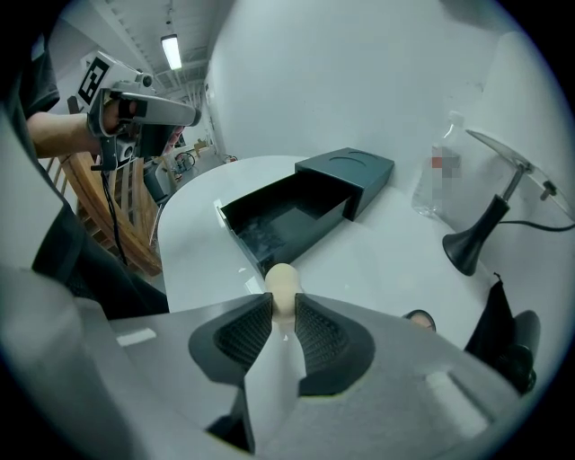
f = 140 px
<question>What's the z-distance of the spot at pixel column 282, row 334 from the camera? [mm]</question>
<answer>122mm</answer>
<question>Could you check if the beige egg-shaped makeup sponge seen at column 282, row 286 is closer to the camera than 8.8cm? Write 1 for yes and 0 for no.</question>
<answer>0</answer>
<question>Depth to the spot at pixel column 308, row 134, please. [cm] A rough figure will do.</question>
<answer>51cm</answer>
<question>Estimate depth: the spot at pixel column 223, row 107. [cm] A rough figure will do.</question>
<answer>142cm</answer>
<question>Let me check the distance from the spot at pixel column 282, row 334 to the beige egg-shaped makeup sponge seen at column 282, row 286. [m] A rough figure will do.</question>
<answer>0.06m</answer>
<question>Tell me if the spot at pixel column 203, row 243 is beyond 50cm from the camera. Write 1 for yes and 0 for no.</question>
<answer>0</answer>
